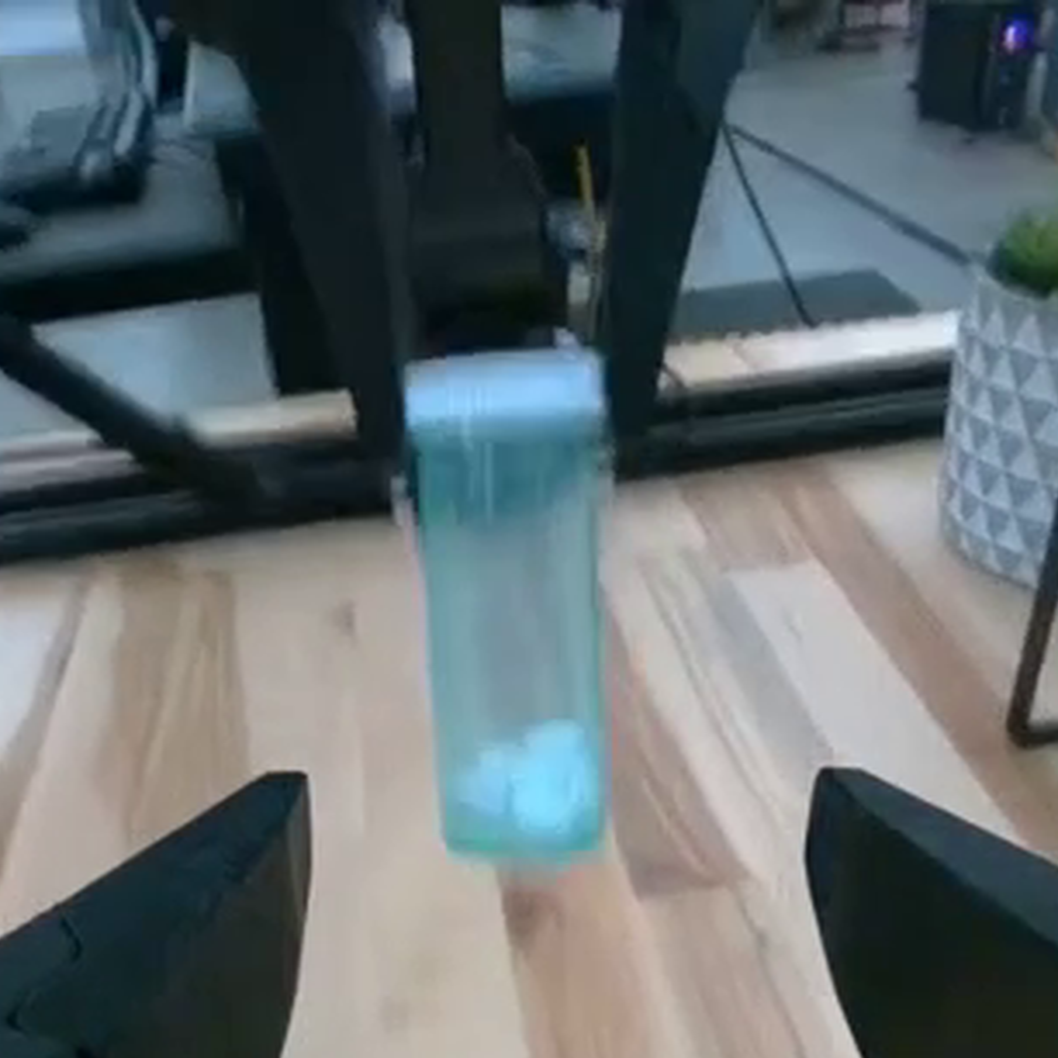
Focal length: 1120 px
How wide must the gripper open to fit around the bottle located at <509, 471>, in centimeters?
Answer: 2.2cm
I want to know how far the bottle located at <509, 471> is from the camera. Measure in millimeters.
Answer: 135mm
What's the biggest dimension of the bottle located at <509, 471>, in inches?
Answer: 2.5in
